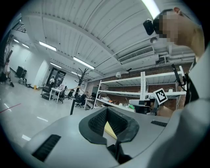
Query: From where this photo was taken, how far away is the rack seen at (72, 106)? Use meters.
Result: Roughly 0.896 meters.
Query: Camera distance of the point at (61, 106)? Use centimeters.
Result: Maybe 210.9 centimeters.
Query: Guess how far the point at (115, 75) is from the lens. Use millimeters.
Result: Its depth is about 2962 millimeters.
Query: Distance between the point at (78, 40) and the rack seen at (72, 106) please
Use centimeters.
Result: My estimate is 224.2 centimeters.
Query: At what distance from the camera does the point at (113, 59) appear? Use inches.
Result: It's roughly 84.3 inches from the lens.
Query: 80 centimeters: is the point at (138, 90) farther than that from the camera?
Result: yes
